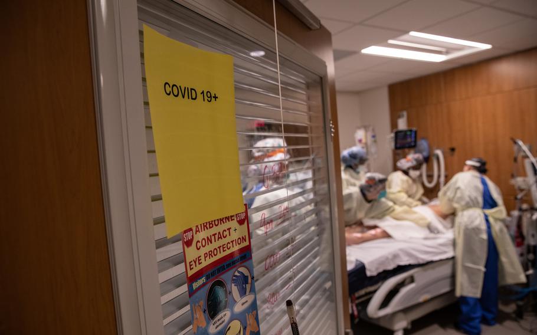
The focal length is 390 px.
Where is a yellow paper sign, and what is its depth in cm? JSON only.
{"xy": [193, 131], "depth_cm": 58.3}
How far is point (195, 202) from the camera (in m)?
0.581
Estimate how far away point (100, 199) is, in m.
0.515
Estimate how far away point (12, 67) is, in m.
0.507
